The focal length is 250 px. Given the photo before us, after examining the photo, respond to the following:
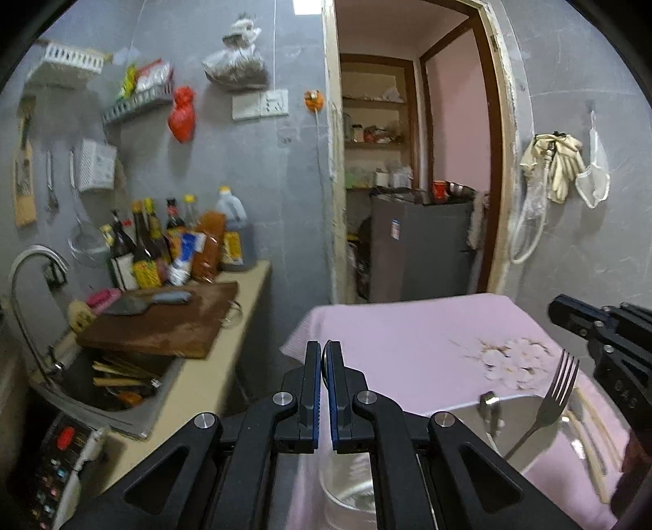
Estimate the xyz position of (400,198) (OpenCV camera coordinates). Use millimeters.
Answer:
(446, -487, 1321)

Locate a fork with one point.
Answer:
(564,379)

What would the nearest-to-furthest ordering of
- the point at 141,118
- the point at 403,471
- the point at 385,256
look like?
the point at 403,471
the point at 141,118
the point at 385,256

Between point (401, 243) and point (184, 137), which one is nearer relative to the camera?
point (184, 137)

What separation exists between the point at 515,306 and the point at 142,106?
118.7cm

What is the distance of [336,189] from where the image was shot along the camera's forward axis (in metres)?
0.74

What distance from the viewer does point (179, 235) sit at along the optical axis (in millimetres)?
685

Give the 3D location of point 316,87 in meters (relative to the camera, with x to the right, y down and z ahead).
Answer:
(-0.017, -0.596, 0.588)

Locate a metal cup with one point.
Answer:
[525,412]

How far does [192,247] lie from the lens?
2.119ft

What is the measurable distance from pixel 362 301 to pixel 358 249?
399mm

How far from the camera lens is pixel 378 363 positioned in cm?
36.9

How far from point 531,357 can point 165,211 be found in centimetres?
105.9

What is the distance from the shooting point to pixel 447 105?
123.9 centimetres

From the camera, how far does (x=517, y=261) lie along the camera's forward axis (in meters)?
0.77

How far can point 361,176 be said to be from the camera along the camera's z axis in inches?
75.28

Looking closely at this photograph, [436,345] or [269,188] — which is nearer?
[436,345]

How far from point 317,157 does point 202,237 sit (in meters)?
0.41

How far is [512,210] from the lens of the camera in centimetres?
76.1
